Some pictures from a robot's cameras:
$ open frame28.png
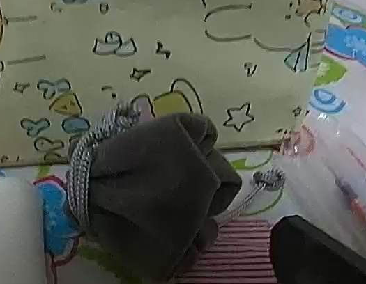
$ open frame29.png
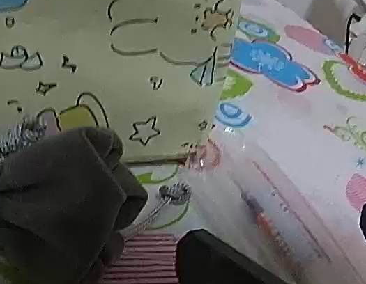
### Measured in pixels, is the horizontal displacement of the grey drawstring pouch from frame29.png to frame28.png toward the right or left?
right

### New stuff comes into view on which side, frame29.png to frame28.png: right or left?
left

